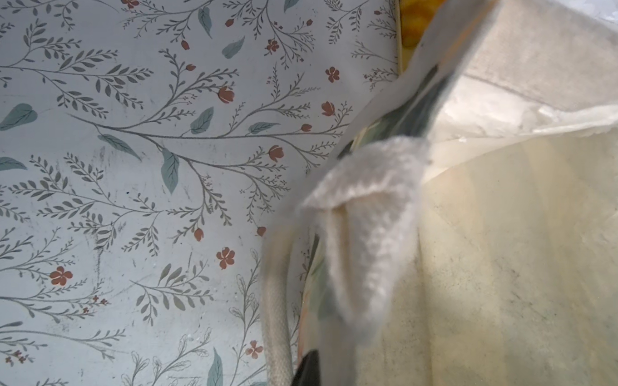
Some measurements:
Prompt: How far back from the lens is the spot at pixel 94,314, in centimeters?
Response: 25.8 cm

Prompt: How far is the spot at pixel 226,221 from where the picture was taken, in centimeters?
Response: 28.9 cm

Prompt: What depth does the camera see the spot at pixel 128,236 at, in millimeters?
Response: 273 mm

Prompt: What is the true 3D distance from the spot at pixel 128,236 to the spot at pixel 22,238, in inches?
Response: 3.0 in

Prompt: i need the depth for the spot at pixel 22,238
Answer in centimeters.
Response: 26.0 cm

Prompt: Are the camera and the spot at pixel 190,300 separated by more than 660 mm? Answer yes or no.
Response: no

